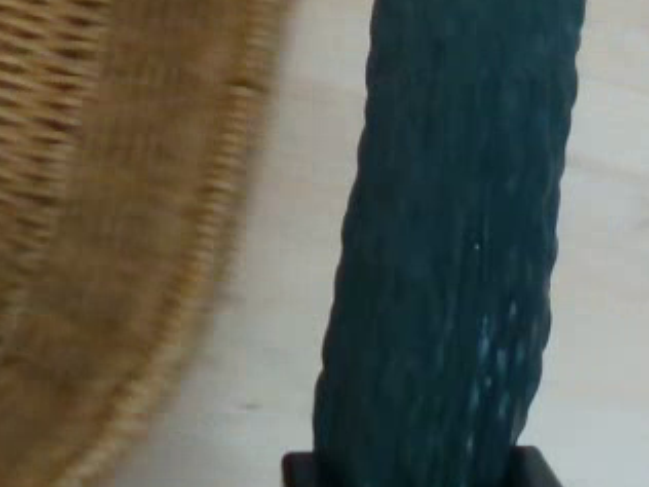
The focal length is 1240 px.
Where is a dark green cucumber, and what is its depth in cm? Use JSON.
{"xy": [440, 327], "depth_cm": 17.9}
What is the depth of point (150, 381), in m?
0.260
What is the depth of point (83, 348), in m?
0.309
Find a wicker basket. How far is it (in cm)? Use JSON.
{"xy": [111, 25], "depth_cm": 33.9}
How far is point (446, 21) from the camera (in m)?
0.177
